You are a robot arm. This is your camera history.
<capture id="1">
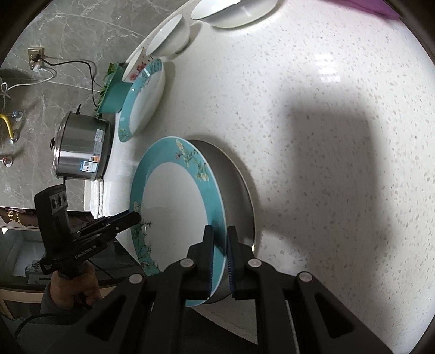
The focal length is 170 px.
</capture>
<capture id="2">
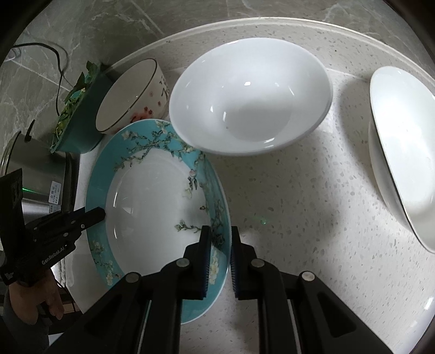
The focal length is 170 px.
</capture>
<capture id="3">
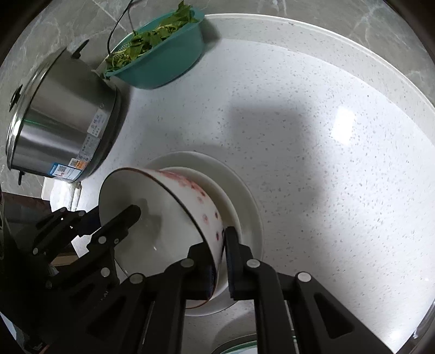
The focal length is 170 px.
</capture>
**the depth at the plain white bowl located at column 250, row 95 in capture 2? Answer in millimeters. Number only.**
142

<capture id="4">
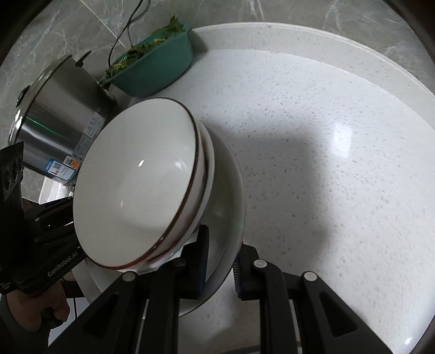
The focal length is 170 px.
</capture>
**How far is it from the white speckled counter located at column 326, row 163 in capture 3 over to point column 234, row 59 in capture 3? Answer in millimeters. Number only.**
221

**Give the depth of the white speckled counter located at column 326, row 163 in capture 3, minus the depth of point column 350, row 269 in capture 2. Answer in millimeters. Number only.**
68

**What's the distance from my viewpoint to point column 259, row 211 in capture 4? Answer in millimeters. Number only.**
151

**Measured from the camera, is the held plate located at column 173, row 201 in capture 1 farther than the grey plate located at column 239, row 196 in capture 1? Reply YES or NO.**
YES.

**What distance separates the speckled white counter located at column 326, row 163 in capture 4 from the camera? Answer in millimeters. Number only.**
141

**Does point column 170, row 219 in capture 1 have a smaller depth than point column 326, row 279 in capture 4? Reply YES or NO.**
NO.

